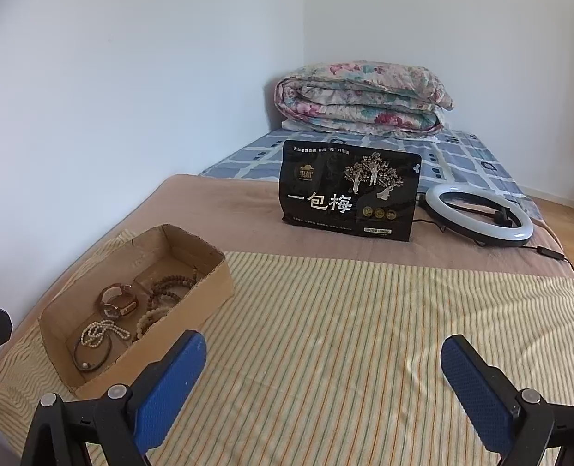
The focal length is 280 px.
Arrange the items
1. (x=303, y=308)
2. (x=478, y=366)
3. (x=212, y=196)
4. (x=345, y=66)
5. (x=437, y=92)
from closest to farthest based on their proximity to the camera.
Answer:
(x=478, y=366)
(x=303, y=308)
(x=212, y=196)
(x=437, y=92)
(x=345, y=66)

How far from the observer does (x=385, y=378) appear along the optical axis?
0.253 metres

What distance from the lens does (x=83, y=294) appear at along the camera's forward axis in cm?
33.4

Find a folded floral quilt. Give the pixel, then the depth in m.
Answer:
[360, 100], 1.058 m

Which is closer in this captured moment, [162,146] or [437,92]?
[162,146]

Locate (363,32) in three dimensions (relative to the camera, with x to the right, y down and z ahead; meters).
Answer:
(0.376, -1.120, 1.241)

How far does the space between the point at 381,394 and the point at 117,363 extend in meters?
0.267

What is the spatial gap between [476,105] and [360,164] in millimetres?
1345

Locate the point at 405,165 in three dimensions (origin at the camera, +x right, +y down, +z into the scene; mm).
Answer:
(185, -109, 416)

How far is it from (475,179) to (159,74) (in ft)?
3.151

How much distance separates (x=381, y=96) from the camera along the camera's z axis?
1.014 metres

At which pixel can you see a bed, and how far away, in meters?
(365, 391), 0.245 meters

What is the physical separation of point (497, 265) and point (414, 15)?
1.459 metres

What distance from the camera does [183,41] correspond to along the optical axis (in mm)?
638

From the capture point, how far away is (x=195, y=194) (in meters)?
0.666

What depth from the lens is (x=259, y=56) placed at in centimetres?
102.3

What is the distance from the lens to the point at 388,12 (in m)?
1.128

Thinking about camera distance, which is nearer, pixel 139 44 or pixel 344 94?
pixel 139 44

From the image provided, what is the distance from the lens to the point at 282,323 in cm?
33.1
